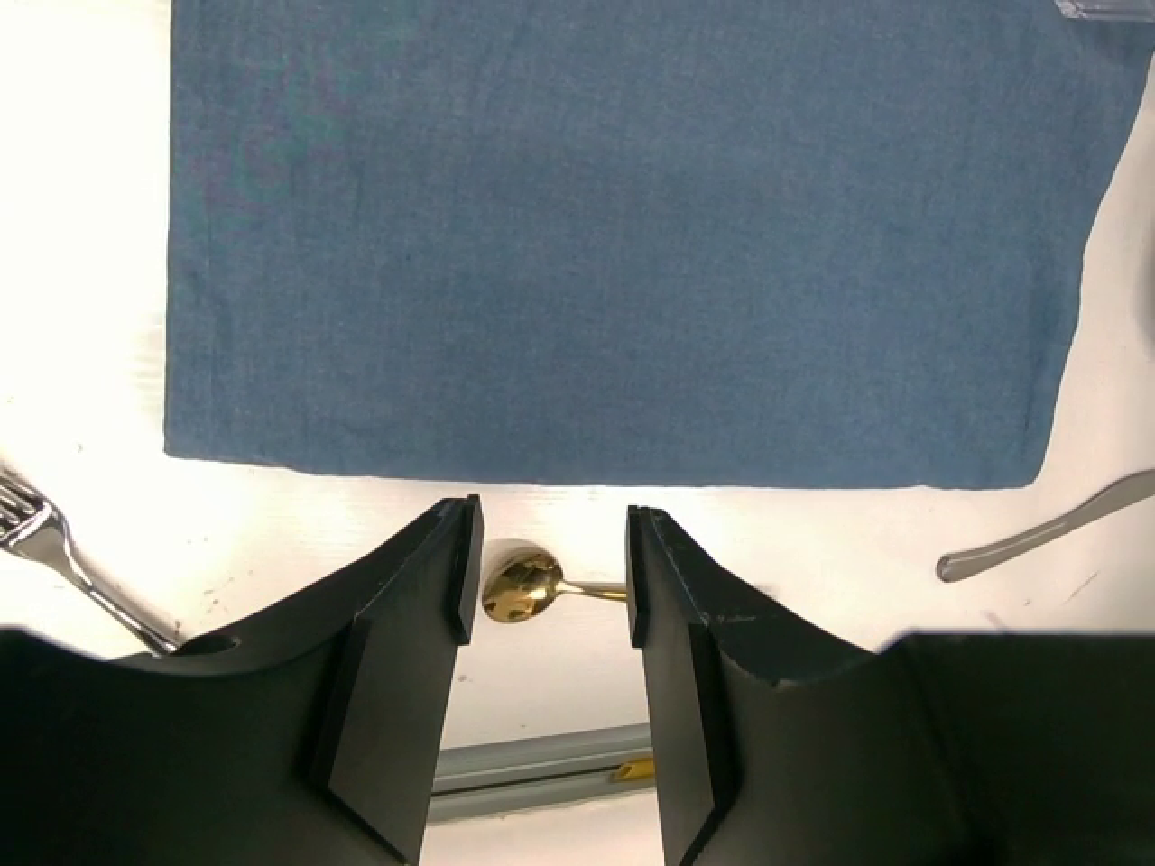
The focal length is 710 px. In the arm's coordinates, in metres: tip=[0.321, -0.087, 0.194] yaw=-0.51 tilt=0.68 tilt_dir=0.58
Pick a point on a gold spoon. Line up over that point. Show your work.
Gold spoon: at (524, 583)
Spot straight below the gripper: (427, 367)
Error right in the image: about 0.041 m
Error up in the image: about -0.111 m
Image right, in the arm's axes = (cos(yaw), sin(yaw)) = (cos(-0.51), sin(-0.51)) = (0.873, -0.488)
Image up, in the arm's axes = (-sin(yaw), cos(yaw)) = (0.488, 0.873)
Move = error right * image right + error up * image up = 0.041 * (0.873, -0.488) + (-0.111) * (0.488, 0.873) = (-0.018, -0.117) m
Goal = tip + move = (0.321, -0.087) + (-0.018, -0.117) = (0.303, -0.204) m
Distance to move = sqrt((-0.018)^2 + (-0.117)^2) = 0.118 m
Lined up before moving (within 0.02 m)? 0.118 >= 0.02, so no
